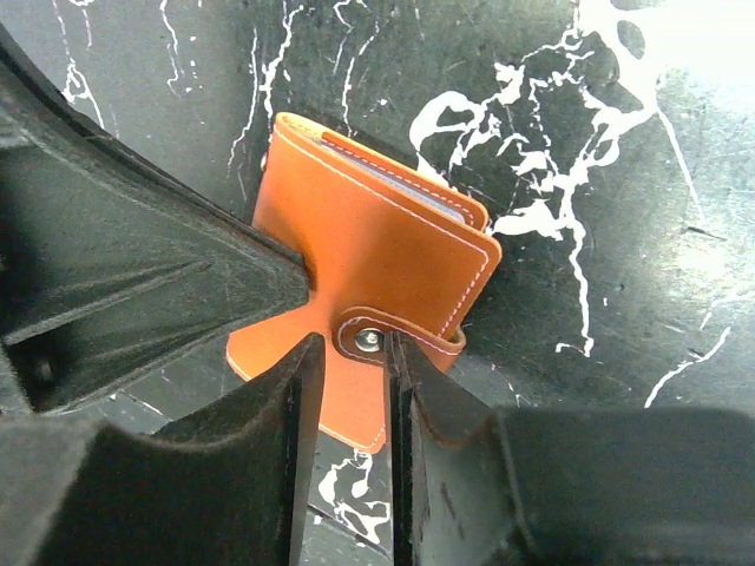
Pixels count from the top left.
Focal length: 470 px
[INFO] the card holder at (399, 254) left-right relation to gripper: Right
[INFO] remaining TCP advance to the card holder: 1.1 cm
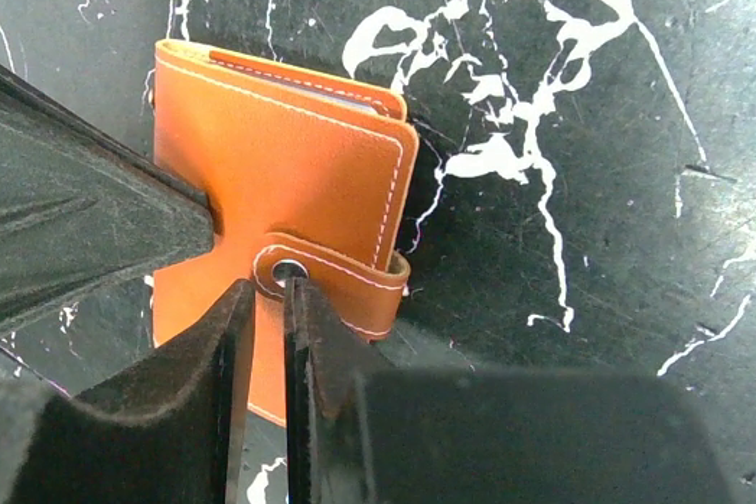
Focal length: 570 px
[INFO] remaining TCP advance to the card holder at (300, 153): 1.8 cm
